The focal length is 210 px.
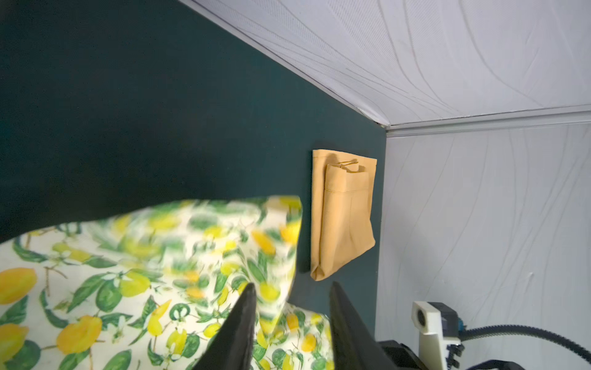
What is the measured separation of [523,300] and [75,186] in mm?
762

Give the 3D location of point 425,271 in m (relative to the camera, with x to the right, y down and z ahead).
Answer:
(0.362, 0.230, 0.565)

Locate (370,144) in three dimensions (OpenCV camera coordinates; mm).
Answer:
(199, -88, 532)

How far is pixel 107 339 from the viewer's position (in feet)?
0.508

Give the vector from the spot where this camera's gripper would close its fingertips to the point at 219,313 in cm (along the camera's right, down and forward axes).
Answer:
(-7.3, 7.3, 11.2)

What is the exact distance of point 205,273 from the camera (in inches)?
7.70

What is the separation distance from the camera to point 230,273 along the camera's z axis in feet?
0.678

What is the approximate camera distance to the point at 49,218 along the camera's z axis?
0.491 ft

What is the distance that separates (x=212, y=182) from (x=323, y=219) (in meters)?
0.198

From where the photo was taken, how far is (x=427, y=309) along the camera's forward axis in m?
0.274

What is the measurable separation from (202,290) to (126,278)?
0.205 ft

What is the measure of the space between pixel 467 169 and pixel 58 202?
2.295 feet

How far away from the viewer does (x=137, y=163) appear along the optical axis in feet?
0.609

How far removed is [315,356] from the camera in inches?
9.08

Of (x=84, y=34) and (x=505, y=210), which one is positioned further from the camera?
(x=505, y=210)

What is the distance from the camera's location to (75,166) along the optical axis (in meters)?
0.158

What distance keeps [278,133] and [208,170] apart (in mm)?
116

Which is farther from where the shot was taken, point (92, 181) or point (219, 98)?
point (219, 98)

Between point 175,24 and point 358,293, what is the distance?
1.871 feet

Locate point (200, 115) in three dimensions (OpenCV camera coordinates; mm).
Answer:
(-100, -66, 224)

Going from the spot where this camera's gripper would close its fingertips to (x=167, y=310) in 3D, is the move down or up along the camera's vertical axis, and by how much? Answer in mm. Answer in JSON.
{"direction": "down", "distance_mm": 56}

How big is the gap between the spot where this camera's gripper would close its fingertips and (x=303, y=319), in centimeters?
19.9

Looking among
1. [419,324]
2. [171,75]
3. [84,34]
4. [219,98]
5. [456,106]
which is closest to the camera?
[84,34]

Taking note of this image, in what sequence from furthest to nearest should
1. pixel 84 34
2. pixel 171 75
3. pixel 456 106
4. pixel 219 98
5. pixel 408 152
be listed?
pixel 408 152, pixel 456 106, pixel 219 98, pixel 171 75, pixel 84 34

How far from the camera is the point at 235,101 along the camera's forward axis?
0.826 ft

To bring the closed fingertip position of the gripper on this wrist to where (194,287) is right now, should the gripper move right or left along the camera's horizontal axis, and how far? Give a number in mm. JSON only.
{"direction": "left", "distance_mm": 92}
